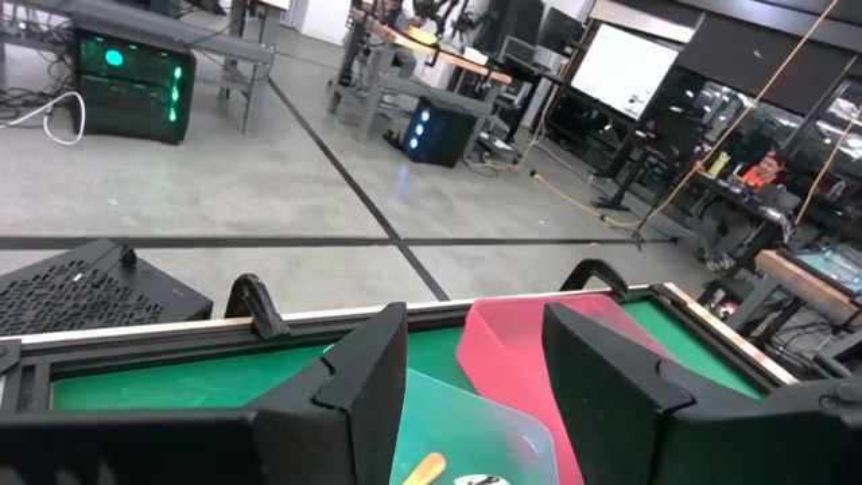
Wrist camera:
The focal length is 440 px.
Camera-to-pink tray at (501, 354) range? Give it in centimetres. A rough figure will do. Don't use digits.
Forty-one centimetres
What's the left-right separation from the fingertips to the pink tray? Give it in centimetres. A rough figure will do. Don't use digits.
Right: five centimetres
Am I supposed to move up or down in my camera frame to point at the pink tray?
Down
